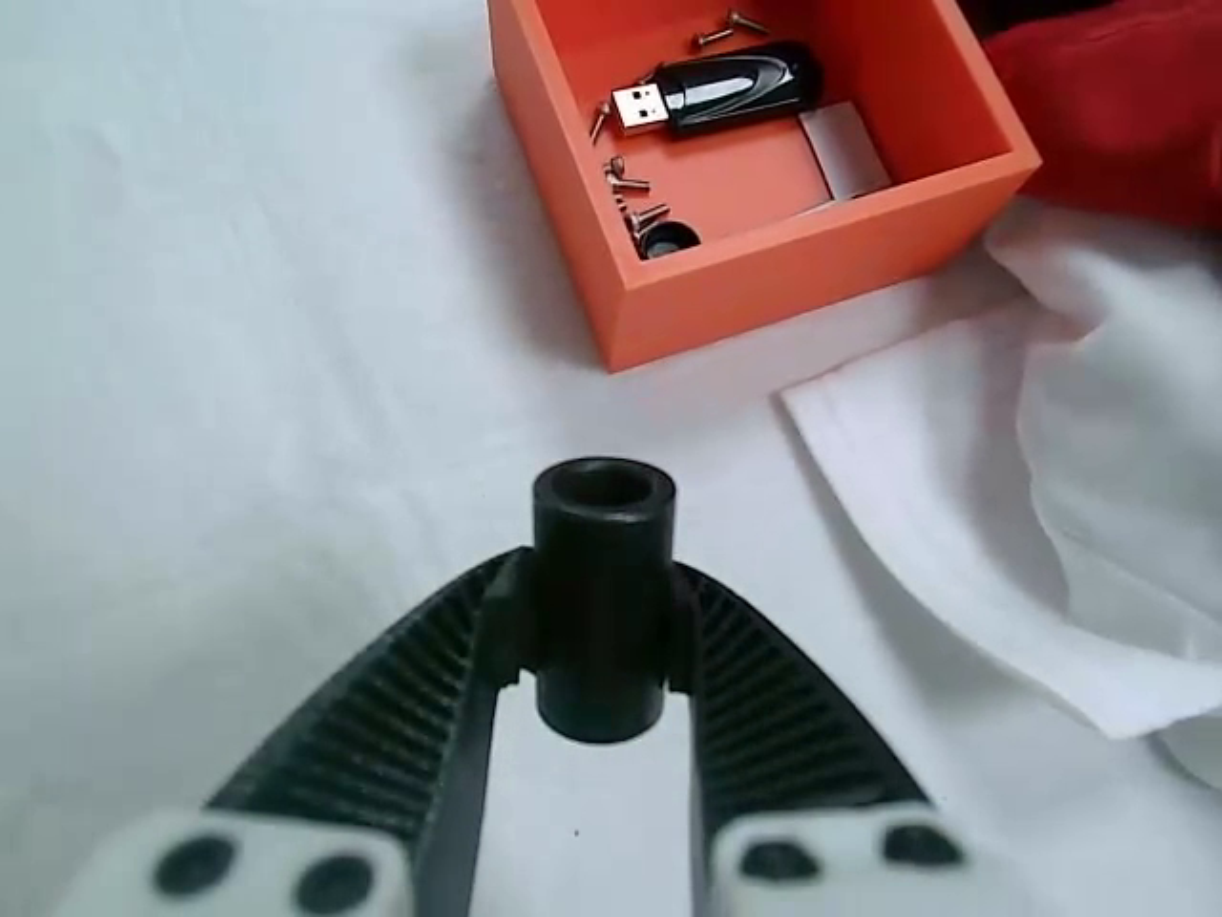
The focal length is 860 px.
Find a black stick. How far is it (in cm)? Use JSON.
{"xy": [716, 86], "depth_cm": 24.2}
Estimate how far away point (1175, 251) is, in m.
0.201
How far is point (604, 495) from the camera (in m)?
0.140
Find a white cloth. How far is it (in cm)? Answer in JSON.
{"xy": [1072, 516], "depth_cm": 20.5}
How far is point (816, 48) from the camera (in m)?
0.260
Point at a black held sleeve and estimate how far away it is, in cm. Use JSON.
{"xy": [604, 574], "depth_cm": 12.5}
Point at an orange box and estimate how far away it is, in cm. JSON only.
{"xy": [802, 247], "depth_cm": 19.6}
